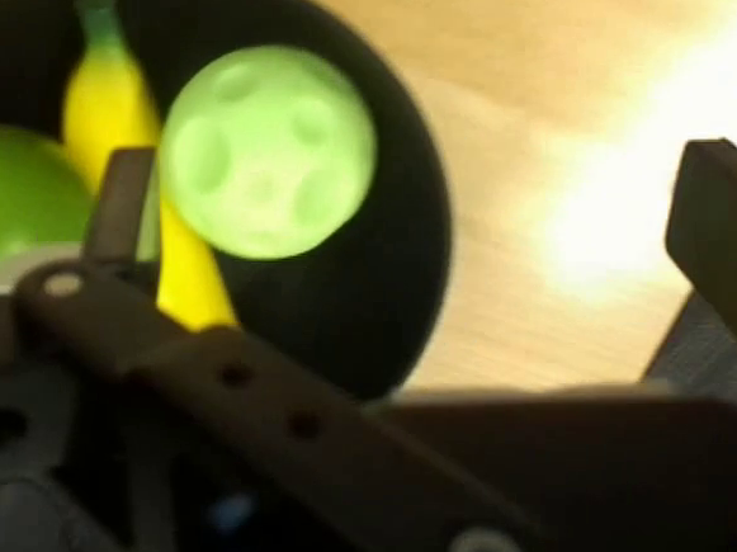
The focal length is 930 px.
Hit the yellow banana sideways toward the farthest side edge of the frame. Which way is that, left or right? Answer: Right.
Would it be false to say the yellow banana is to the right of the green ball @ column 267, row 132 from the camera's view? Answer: Yes.
